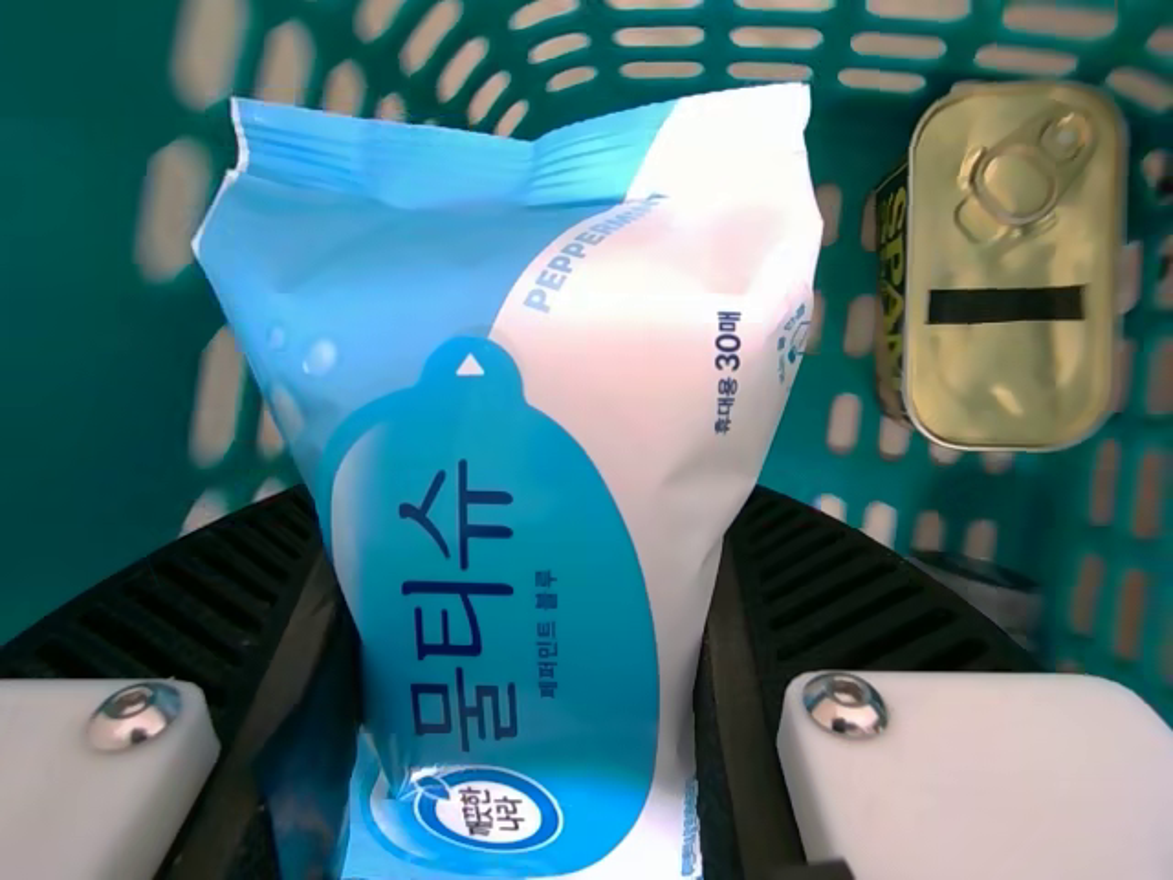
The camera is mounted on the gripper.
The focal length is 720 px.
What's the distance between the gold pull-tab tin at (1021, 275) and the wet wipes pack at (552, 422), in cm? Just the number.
17.6
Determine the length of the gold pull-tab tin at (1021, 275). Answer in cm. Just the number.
10.2
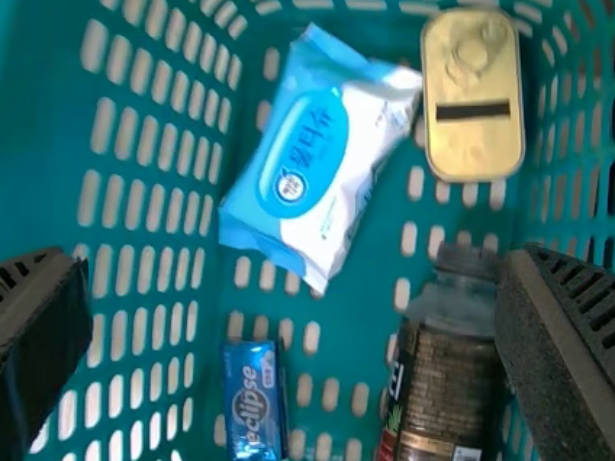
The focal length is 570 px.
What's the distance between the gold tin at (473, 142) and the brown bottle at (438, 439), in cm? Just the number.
16.5
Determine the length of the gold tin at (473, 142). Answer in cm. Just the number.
10.3
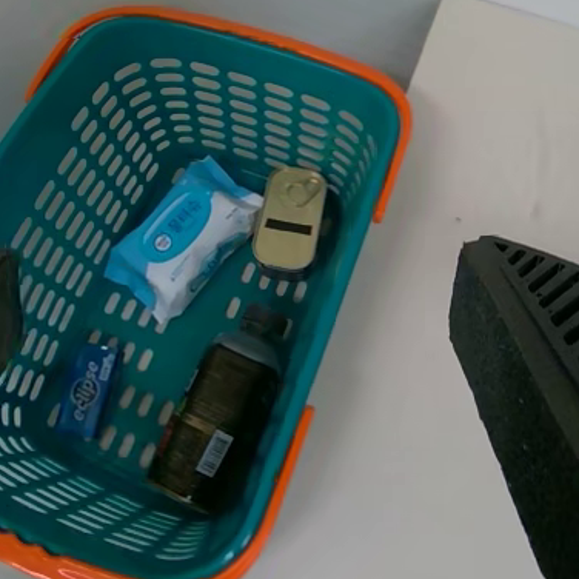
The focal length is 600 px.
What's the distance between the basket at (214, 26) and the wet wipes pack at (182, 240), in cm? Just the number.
18.8
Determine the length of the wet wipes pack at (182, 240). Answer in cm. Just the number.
14.1
